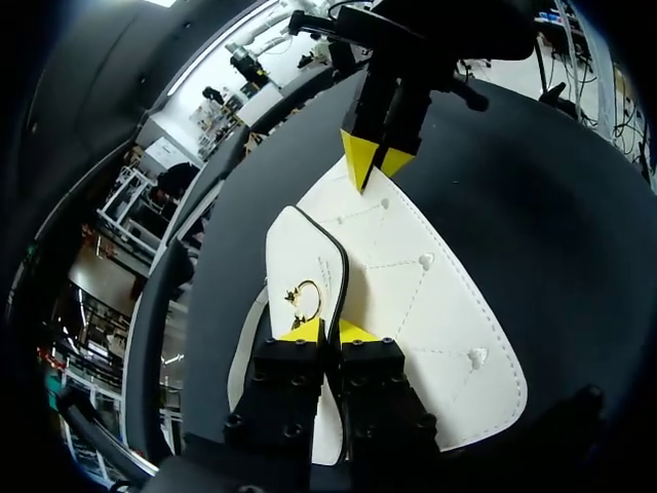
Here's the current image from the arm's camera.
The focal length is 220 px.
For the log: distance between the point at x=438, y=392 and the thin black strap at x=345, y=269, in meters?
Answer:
0.077
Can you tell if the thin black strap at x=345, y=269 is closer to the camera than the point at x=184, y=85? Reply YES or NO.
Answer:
YES
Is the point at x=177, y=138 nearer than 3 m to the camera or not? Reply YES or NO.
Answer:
NO
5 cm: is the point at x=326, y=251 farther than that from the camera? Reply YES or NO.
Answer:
YES
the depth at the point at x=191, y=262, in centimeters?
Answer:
103.1
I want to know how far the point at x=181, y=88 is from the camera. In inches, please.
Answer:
132.1
